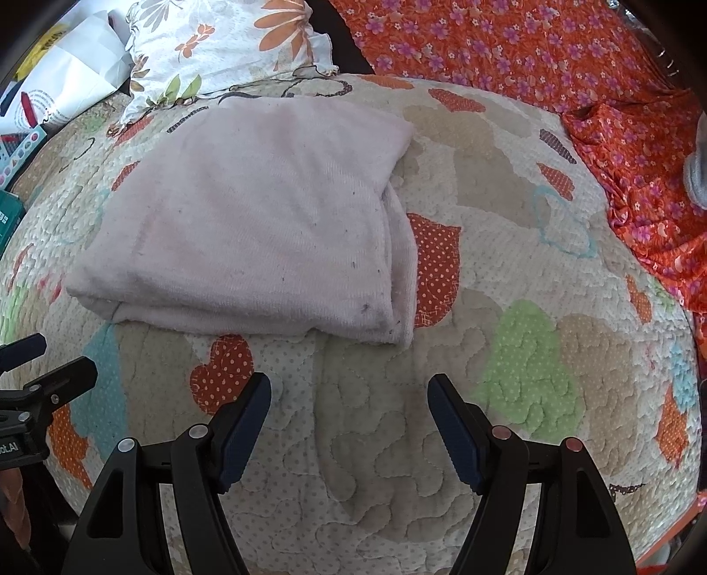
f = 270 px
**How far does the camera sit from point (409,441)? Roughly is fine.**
12 centimeters

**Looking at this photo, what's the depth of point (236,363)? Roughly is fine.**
13 centimeters

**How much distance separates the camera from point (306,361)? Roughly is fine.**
14 centimeters

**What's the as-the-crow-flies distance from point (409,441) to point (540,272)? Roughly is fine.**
16 centimeters

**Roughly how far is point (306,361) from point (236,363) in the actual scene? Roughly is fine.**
4 centimeters

